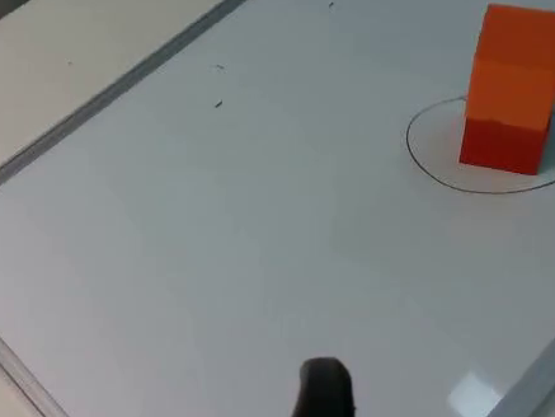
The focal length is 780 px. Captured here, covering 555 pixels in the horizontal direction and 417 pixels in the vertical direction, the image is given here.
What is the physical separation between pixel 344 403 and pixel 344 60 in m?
0.534

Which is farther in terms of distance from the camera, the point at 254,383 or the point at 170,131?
the point at 170,131

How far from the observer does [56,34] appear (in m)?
0.686

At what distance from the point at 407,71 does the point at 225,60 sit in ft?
0.481

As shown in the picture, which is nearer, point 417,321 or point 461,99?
point 417,321

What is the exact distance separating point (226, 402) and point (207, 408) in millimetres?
12

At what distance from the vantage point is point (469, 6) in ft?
2.058

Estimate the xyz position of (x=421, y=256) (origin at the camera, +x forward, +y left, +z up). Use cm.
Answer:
(50.0, -9.2, -3.0)

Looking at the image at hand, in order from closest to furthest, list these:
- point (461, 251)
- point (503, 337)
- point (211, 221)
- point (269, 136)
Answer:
point (503, 337), point (461, 251), point (211, 221), point (269, 136)

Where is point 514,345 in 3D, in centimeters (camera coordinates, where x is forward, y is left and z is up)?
(45.9, -13.8, -7.9)

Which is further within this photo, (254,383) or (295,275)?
(295,275)

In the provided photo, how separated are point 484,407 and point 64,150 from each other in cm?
35.5

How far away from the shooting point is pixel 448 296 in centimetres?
48.1

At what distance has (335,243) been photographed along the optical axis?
513mm

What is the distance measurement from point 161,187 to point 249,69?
12.7 centimetres

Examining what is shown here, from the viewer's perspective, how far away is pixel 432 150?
0.546 metres

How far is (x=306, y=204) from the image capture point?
535 millimetres

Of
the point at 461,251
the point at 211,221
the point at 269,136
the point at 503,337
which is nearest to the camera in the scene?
the point at 503,337

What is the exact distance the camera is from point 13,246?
0.550m

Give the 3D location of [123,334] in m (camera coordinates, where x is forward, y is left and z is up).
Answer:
(0.497, 0.098, -0.080)

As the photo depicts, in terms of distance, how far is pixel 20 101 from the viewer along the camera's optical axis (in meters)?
0.643

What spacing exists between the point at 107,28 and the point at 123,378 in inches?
13.18

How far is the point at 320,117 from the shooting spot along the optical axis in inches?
22.79
